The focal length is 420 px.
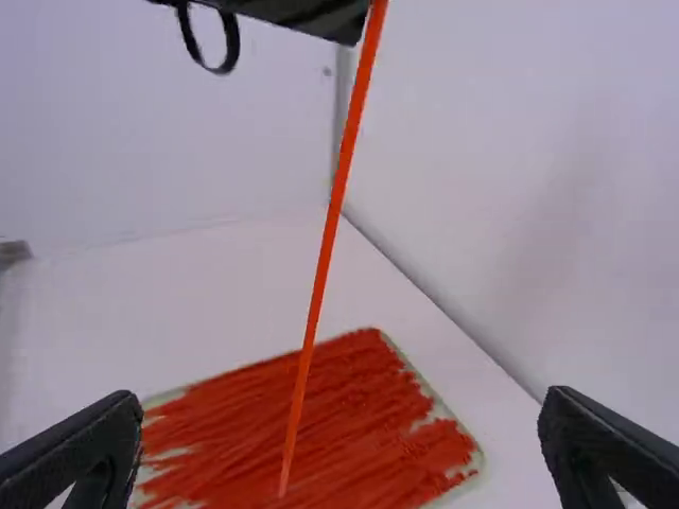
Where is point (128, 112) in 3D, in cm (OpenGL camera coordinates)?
(-36.6, 25.3, -71.3)

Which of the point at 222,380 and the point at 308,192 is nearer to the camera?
the point at 222,380

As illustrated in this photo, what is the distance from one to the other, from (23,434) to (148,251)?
0.387m

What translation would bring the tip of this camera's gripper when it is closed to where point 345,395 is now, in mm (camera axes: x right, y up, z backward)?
(5, -143, -450)

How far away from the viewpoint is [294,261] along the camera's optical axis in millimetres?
807

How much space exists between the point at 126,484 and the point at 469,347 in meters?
0.622

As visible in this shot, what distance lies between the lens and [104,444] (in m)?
0.080

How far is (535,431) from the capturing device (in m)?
0.534

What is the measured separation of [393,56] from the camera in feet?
2.414

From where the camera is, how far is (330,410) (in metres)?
0.524

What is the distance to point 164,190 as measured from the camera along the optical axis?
810 millimetres

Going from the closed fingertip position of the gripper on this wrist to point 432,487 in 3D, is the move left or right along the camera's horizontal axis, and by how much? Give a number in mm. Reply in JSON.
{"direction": "right", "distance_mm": 99}

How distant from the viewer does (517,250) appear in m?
0.582

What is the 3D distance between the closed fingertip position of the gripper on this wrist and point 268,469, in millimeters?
420

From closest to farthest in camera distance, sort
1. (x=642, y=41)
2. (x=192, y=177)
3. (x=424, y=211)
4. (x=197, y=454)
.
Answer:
1. (x=642, y=41)
2. (x=197, y=454)
3. (x=424, y=211)
4. (x=192, y=177)

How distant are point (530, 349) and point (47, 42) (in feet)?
2.764

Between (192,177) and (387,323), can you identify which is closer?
(387,323)

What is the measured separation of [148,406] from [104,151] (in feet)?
1.520

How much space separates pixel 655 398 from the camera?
1.488ft

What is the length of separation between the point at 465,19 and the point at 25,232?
2.638 ft

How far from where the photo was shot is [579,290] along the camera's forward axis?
0.510m

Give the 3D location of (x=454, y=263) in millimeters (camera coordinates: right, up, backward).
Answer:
(191, -7, -701)

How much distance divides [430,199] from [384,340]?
26.1 centimetres

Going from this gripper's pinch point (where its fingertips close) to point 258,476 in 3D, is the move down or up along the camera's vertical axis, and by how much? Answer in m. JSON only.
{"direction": "down", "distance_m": 0.201}

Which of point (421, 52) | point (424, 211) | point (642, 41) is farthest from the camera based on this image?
point (424, 211)

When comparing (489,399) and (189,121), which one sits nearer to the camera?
(489,399)

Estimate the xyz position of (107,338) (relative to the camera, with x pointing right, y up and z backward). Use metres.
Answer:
(-0.341, -0.116, -0.605)
